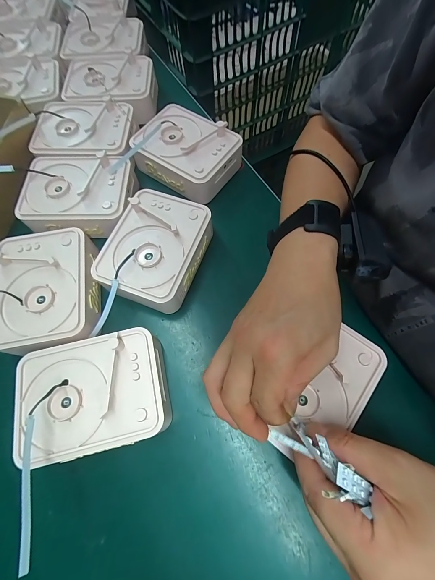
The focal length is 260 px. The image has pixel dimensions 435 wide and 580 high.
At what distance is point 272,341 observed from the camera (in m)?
0.171

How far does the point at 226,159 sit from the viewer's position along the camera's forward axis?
330 mm

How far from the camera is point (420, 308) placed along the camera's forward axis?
242 mm

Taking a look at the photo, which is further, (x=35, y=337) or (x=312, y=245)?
(x=35, y=337)

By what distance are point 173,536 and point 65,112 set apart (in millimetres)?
505

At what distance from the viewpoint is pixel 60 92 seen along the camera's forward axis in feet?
1.245

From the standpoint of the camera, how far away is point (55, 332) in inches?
9.97

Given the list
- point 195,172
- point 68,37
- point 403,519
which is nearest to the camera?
point 403,519

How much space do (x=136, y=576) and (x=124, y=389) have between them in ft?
0.505

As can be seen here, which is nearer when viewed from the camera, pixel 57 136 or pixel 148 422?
pixel 148 422

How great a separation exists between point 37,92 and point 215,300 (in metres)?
0.394

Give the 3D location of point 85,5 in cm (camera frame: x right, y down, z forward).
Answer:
(-22.8, -49.3, 45.7)

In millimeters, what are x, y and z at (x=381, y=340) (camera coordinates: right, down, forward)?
(173, 54, 279)

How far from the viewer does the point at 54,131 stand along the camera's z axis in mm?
348

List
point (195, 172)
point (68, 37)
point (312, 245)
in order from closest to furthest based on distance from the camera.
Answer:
1. point (312, 245)
2. point (195, 172)
3. point (68, 37)

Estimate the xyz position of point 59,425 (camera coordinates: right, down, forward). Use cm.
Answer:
(-13.4, 11.6, 22.4)

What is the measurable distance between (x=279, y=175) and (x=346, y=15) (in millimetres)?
420

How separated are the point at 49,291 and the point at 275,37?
2.105ft

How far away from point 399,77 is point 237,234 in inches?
8.14

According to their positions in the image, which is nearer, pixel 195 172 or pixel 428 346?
pixel 428 346

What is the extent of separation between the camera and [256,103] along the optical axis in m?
0.642

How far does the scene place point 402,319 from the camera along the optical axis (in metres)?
0.255

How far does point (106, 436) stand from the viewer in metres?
0.221
